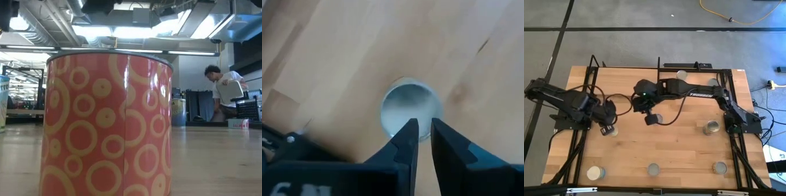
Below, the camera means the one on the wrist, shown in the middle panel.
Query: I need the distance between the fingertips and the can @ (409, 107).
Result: That's about 93 mm.
